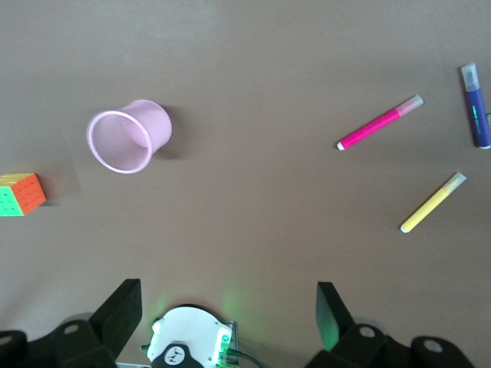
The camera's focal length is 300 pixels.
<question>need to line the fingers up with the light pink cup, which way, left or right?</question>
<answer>left</answer>
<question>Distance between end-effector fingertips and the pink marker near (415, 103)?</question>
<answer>0.413 meters</answer>
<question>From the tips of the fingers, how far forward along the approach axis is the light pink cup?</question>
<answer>0.335 meters</answer>
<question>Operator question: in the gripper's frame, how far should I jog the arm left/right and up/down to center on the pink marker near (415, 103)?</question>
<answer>0.255 meters right and 0.161 meters up</answer>
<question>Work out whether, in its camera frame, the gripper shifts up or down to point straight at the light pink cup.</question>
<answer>up</answer>
